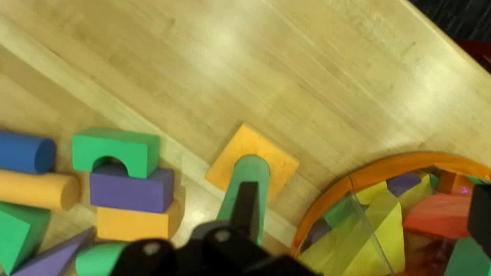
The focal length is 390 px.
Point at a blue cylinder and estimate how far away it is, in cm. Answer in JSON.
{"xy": [5, 150], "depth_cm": 38.4}
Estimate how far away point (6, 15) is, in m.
0.385
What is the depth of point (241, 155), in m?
0.408
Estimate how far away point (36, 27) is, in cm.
38.8
